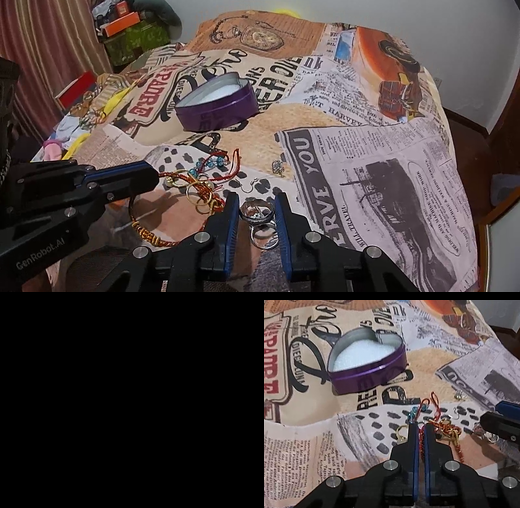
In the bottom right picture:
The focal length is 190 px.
The scene depth at point (440, 468) is 3 in.
From the look of it, point (457, 490) is 3 in from the camera.
Behind point (449, 479), at a greater camera distance, sits point (327, 325), by 9 in.
